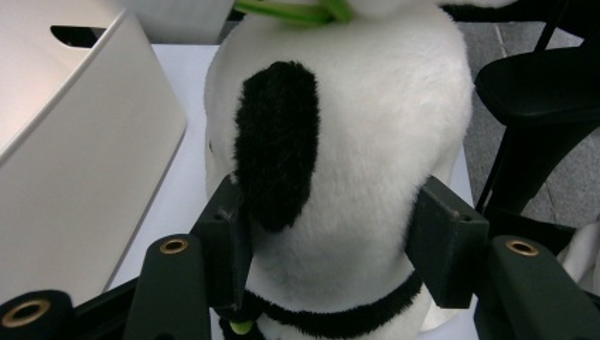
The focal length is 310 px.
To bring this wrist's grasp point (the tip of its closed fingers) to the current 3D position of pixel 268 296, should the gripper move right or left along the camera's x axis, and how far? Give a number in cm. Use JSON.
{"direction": "left", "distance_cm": 2.0}

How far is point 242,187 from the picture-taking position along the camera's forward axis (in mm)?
91

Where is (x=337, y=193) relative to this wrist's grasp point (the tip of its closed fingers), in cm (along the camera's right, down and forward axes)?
(0.1, -0.1, -3.0)

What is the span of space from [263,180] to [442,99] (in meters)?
0.059

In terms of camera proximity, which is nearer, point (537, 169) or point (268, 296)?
point (268, 296)

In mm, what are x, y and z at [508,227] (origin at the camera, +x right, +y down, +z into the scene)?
(300, 82, 438)

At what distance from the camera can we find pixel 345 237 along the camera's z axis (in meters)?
0.086

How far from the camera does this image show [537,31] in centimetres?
141.7

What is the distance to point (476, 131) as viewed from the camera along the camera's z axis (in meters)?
1.150

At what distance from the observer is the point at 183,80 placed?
408mm

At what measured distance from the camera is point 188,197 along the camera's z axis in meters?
0.311

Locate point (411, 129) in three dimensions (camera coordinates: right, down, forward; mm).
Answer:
(30, -11, 84)

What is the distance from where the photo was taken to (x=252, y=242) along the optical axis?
93mm

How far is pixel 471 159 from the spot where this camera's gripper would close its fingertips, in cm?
115.0

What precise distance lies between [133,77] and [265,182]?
0.231 meters

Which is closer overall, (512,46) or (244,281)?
(244,281)

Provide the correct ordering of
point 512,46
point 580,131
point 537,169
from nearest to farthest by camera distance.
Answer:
point 580,131, point 537,169, point 512,46

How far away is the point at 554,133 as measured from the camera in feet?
1.185

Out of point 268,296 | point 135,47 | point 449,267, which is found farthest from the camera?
point 135,47

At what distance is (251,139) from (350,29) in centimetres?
5.1

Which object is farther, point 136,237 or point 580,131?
point 580,131

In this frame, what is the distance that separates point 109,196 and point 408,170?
9.78 inches

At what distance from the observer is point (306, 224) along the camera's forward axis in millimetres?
86

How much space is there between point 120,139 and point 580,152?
1389 millimetres

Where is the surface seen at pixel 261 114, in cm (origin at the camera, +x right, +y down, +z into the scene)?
(-1.1, -1.6, 8.7)

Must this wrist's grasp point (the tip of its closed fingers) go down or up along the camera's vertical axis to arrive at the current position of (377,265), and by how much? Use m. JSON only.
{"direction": "down", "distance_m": 0.021}
